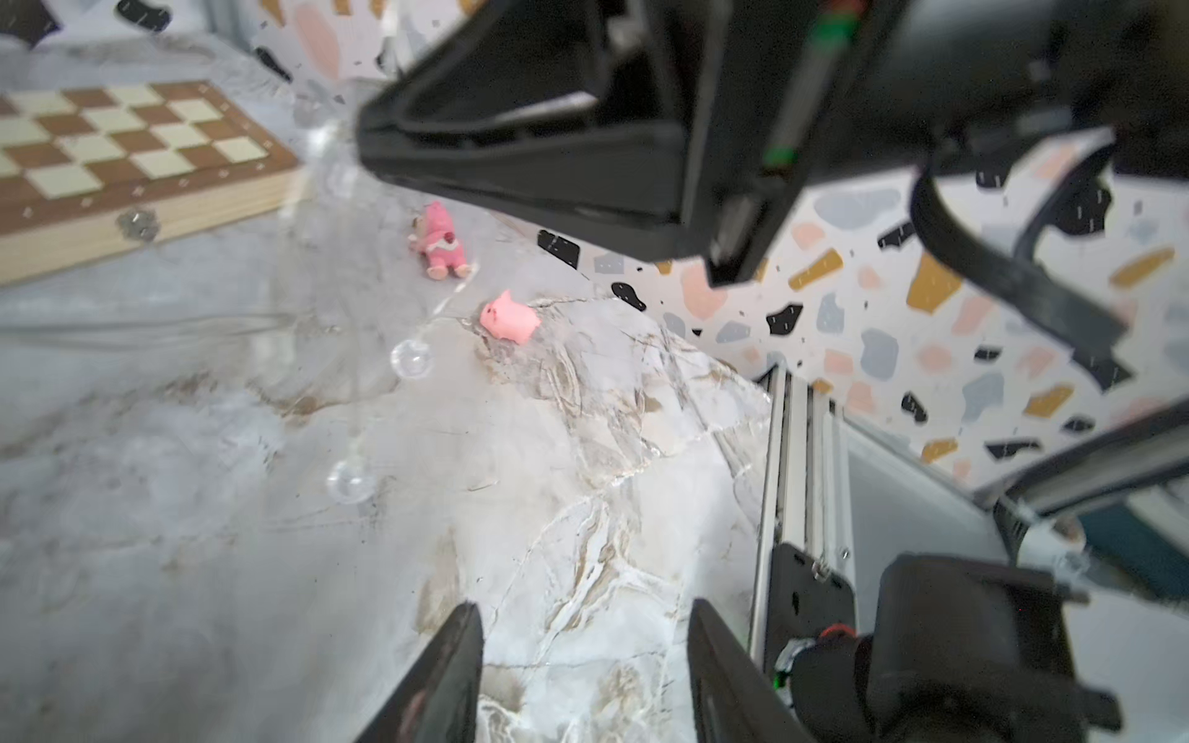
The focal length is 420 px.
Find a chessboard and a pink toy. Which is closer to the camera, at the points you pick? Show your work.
Chessboard: at (105, 153), depth ≈ 26.9 cm
Pink toy: at (509, 318), depth ≈ 34.1 cm
Compare the depths: 26.9 < 34.1
Closer: chessboard
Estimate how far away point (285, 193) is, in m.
0.342
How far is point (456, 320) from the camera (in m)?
0.346
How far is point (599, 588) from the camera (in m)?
0.270
